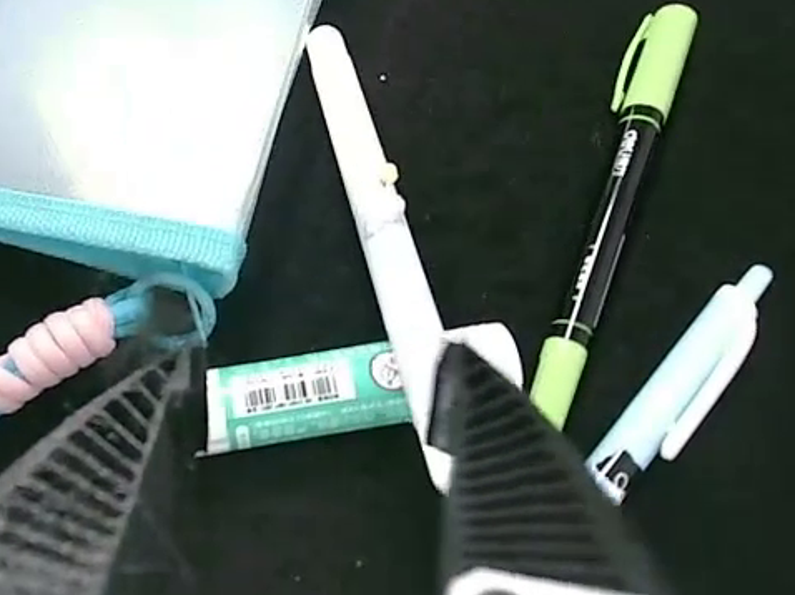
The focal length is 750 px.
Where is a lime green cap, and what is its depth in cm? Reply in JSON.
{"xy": [666, 32], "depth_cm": 20.8}
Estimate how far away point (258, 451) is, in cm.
17.7
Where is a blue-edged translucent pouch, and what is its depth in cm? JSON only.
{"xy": [82, 45], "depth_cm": 22.4}
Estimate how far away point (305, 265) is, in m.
0.195
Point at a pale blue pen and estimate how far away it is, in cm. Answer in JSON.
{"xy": [681, 393], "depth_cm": 17.0}
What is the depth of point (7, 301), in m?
0.196
